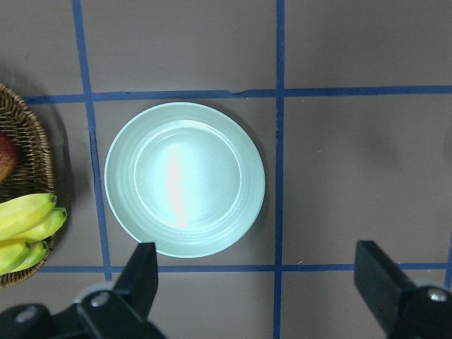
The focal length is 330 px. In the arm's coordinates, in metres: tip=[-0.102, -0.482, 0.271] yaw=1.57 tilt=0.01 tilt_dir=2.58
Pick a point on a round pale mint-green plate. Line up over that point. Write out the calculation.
Round pale mint-green plate: at (186, 176)
Going straight down, the gripper lands at: (244, 159)
Gap right in the image ≈ -0.075 m
Gap up in the image ≈ -0.022 m
Image right, in the arm's axes = (cos(yaw), sin(yaw)) = (cos(1.57), sin(1.57)) = (0.001, 1.000)
Image up, in the arm's axes = (-sin(yaw), cos(yaw)) = (-1.000, 0.001)
Move = gap right * image right + gap up * image up = -0.075 * (0.001, 1.000) + (-0.022) * (-1.000, 0.001) = (0.022, -0.075) m
New position = tip + move = (-0.102, -0.482) + (0.022, -0.075) = (-0.080, -0.557) m
Distance to move = sqrt(0.022^2 + (-0.075)^2) = 0.078 m
Lined up to begin with (within 0.02 m)? 0.078 >= 0.02, so no
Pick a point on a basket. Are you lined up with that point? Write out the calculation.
Basket: at (32, 176)
Going straight down, the gripper lands at: (244, 159)
Gap right in the image ≈ -0.274 m
Gap up in the image ≈ -0.019 m
Image right, in the arm's axes = (cos(yaw), sin(yaw)) = (cos(1.57), sin(1.57)) = (0.001, 1.000)
Image up, in the arm's axes = (-sin(yaw), cos(yaw)) = (-1.000, 0.001)
Move = gap right * image right + gap up * image up = -0.274 * (0.001, 1.000) + (-0.019) * (-1.000, 0.001) = (0.019, -0.274) m
New position = tip + move = (-0.102, -0.482) + (0.019, -0.274) = (-0.083, -0.756) m
Distance to move = sqrt(0.019^2 + (-0.274)^2) = 0.275 m
Lined up (within 0.02 m)? 0.275 >= 0.02, so no
